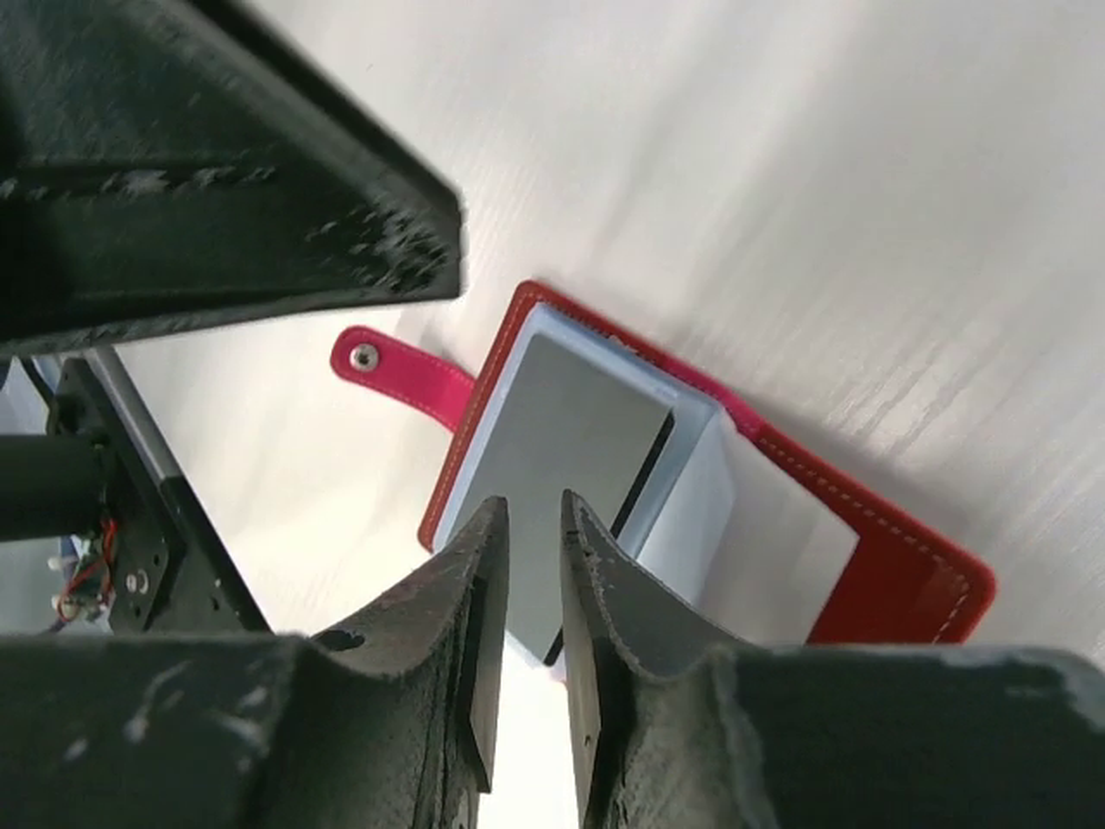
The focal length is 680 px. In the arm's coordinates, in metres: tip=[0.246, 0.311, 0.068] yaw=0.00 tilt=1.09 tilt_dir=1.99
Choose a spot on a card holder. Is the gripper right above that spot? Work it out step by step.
Card holder: at (910, 586)
Where the gripper would land: (638, 504)
Offset right in the picture ≈ 0.065 m
Offset up in the picture ≈ -0.017 m
Picture right, in the arm's axes = (cos(yaw), sin(yaw)) = (cos(0.00), sin(0.00)) = (1.000, 0.000)
Picture up, in the arm's axes = (-sin(yaw), cos(yaw)) = (0.000, 1.000)
Move = offset right · picture right + offset up · picture up = 0.065 · (1.000, 0.000) + (-0.017) · (0.000, 1.000) = (0.065, -0.017) m
Target = tip + move = (0.246, 0.311) + (0.065, -0.017) = (0.311, 0.294) m
Distance to move = √(0.065² + (-0.017)²) = 0.067 m
Lined up (within 0.02 m)? 0.067 ≥ 0.02, so no
